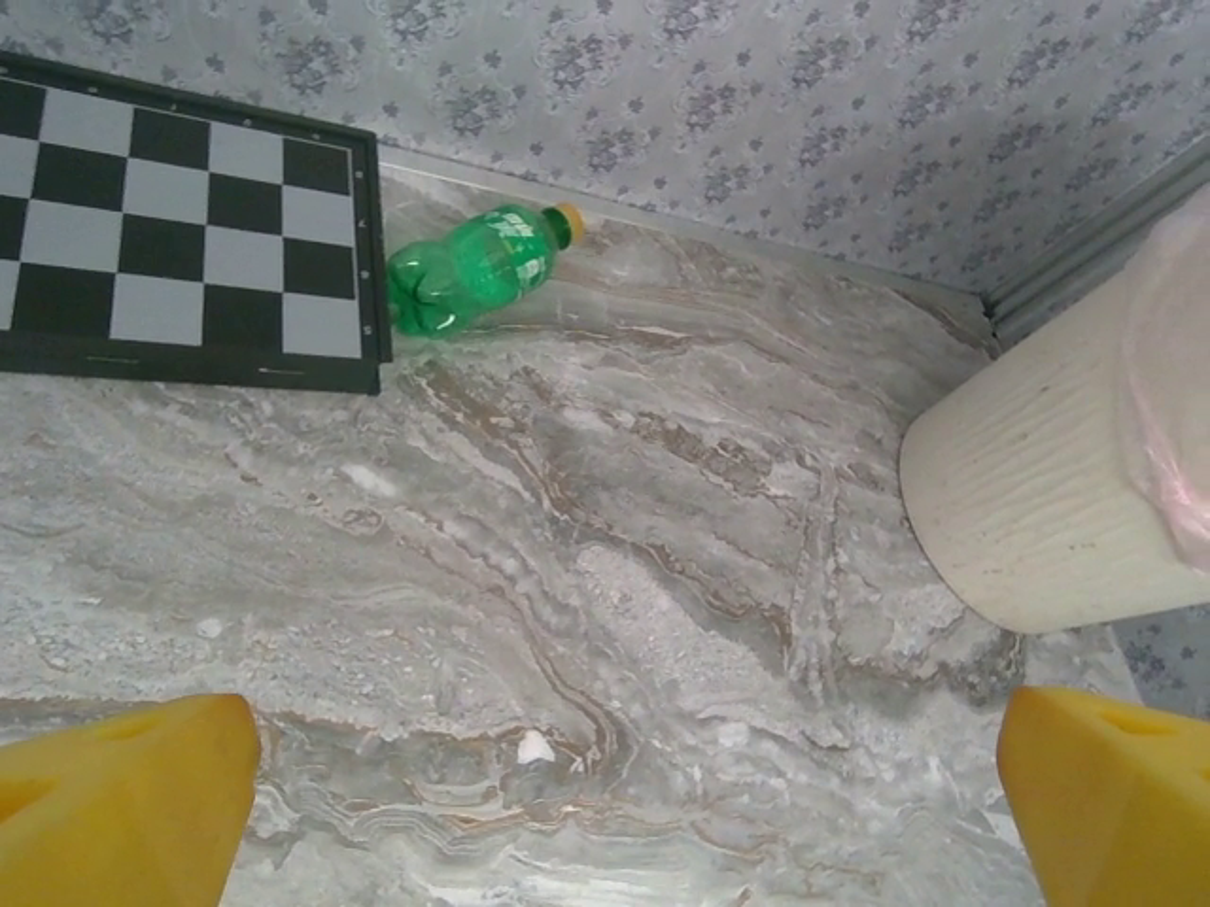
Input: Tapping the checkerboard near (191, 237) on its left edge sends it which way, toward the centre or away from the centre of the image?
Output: toward the centre
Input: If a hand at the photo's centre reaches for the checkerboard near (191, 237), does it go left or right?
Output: left
